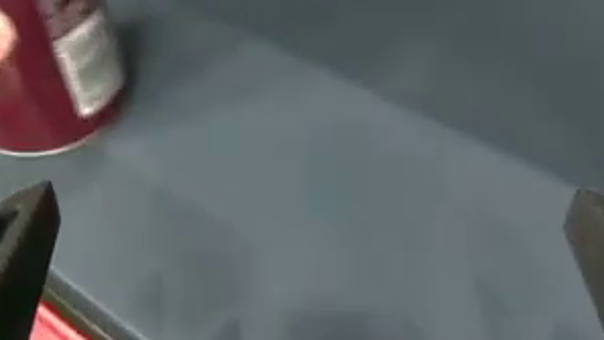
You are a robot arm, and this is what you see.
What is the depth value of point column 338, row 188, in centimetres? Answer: 24.8 cm
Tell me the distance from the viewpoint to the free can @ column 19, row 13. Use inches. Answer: 8.2 in
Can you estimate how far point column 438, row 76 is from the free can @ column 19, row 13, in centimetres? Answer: 16.3 cm
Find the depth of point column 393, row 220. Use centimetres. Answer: 23.8 cm
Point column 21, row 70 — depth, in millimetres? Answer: 223 mm
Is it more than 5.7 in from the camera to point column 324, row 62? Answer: Yes
